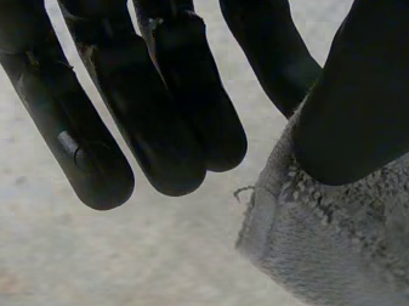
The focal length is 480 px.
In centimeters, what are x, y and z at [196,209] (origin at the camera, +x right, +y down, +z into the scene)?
(-1.2, 8.5, 71.5)

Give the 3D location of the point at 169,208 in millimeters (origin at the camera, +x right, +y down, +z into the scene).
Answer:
(-52, 83, 709)

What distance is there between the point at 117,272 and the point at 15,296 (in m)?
0.138

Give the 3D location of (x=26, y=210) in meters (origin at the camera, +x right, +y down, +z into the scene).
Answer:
(-0.250, 0.082, 0.676)

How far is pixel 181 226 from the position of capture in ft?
2.309

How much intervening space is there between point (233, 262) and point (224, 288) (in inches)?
1.57

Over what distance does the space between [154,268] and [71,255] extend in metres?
0.118

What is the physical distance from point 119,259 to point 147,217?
0.072 meters

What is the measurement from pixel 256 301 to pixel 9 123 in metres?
0.446

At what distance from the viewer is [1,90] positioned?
72.3 cm

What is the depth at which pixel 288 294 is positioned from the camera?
698mm

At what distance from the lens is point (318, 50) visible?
2.731 feet

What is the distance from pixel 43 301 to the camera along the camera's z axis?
2.108ft

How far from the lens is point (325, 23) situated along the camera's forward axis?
0.851 meters

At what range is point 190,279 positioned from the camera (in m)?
0.682

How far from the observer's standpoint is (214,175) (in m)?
0.736

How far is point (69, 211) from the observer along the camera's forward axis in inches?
26.97

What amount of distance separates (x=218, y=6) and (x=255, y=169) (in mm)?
285
